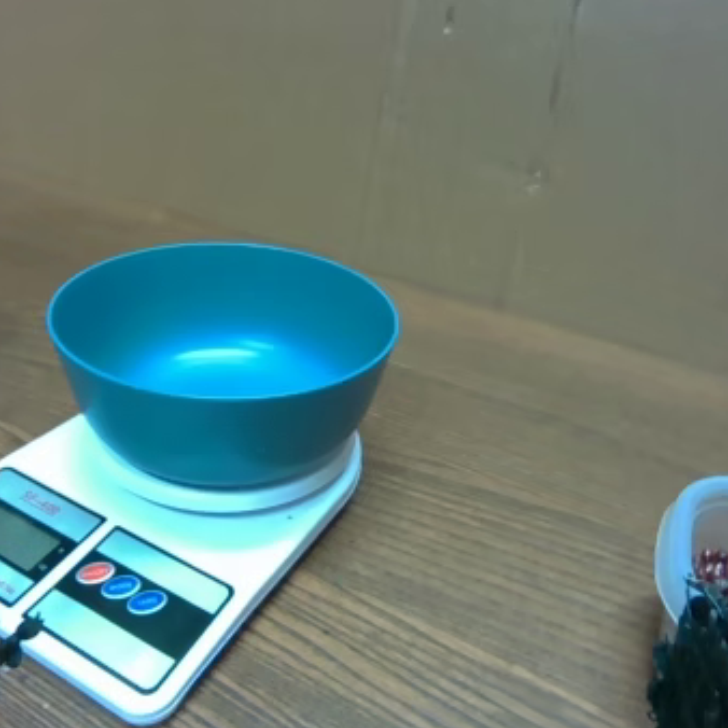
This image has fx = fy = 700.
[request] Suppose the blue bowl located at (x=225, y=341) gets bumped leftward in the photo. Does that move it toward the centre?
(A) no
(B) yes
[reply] (A) no
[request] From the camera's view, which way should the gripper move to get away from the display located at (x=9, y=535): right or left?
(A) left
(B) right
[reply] (B) right
